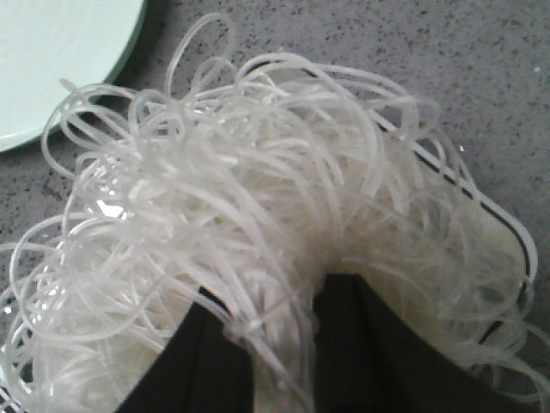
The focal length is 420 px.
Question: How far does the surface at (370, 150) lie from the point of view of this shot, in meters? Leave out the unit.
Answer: 0.139

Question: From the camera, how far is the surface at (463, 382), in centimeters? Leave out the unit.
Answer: 6.8

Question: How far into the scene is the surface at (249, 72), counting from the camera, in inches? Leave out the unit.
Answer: 8.1

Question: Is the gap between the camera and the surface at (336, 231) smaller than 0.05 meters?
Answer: No

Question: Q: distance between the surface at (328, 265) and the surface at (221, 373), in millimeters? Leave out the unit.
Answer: 52

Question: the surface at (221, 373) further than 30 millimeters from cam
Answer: Yes

